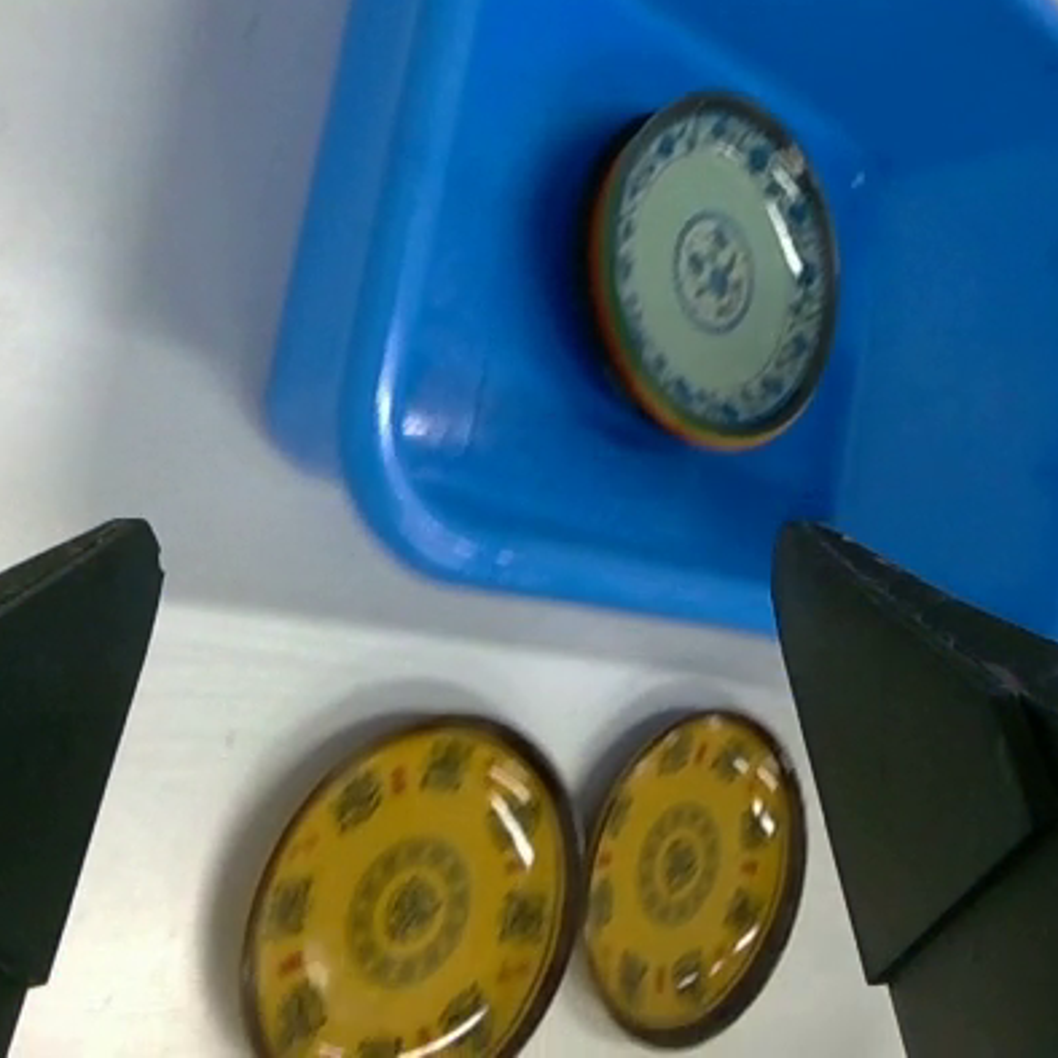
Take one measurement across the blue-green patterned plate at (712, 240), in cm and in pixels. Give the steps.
True span ≈ 15.3 cm
Edge pixels: (714, 95), (714, 447)
Span in pixels = 447 - 95 = 352 px
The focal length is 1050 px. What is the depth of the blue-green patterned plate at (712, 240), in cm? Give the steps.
Depth = focal length · true span / span in pixels = 1050 · 15.3 / 352 = 45.6 cm
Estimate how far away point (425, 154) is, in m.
0.261
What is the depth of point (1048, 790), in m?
0.076
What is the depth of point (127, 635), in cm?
13.6
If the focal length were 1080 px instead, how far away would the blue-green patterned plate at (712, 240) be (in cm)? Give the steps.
Depth = focal length · true span / span in pixels = 1080 · 15.3 / 352 = 46.9 cm
